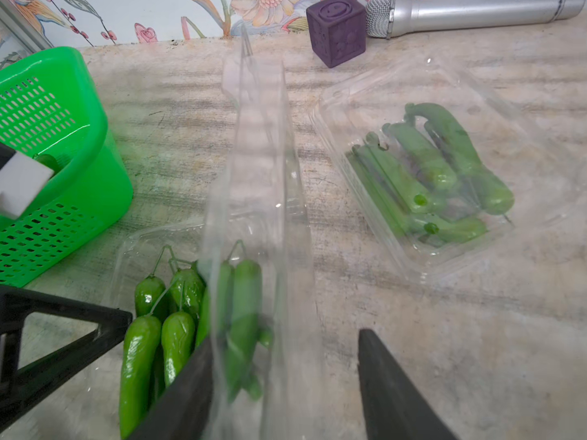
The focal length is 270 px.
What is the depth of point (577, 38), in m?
0.312
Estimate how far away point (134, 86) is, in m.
0.467
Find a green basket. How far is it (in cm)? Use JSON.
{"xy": [34, 105], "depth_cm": 38.2}
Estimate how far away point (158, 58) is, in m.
0.500
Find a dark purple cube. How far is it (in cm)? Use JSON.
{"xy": [335, 16], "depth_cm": 34.1}
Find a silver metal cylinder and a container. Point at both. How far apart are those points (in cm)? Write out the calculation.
Silver metal cylinder: pixel (545, 5), depth ≈ 31.8 cm
Container: pixel (362, 103), depth ≈ 33.3 cm
Offset across the image ≈ 23.2 cm
Depth offset = 33.3 - 31.8 = 1.5 cm
Total distance = √(offset across the image² + depth offset²) = √(23.2² + 1.5²) = 23.2 cm
